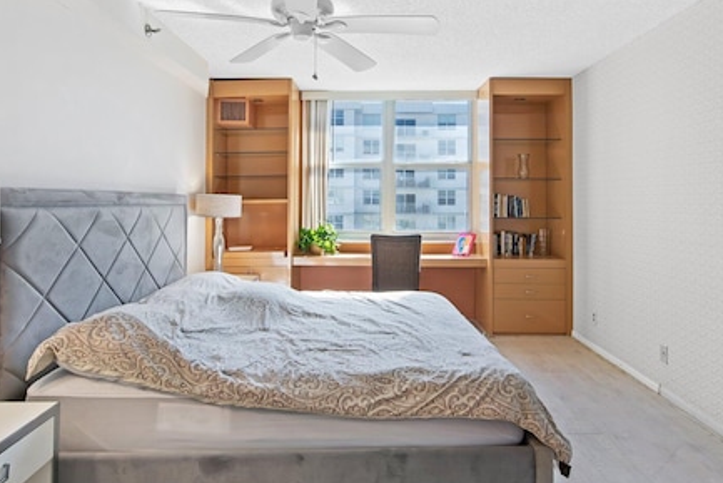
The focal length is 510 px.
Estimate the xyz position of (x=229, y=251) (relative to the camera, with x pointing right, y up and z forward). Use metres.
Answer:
(-1.29, -0.09, 4.99)

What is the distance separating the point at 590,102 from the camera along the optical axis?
14.9 feet

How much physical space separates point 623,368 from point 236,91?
4171mm

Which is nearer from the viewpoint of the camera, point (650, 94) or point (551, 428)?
point (551, 428)

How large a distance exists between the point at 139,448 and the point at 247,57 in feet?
7.21

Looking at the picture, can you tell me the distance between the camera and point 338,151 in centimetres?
570

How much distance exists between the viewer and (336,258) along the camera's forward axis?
17.0 ft

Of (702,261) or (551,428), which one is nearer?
(551,428)

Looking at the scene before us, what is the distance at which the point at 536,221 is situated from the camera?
533 cm

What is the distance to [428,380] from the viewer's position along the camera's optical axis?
6.80 feet

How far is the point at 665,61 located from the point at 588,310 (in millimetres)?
2281

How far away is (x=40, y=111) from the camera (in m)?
2.38

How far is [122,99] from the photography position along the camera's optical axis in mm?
3144

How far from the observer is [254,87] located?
4.87 metres

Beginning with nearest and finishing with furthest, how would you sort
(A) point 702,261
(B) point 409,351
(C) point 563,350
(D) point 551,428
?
1. (D) point 551,428
2. (B) point 409,351
3. (A) point 702,261
4. (C) point 563,350

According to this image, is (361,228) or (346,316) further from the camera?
(361,228)

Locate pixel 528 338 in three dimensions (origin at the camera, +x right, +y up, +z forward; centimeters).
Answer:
(160, -92, 492)

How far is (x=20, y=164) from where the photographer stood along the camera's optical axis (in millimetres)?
2267

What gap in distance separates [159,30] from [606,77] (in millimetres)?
3552

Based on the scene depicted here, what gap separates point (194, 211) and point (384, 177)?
218 centimetres

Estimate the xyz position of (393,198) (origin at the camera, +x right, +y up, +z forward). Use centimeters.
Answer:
(36, 50, 570)

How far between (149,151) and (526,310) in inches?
145

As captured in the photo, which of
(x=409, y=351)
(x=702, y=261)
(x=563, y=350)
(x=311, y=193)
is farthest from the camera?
(x=311, y=193)
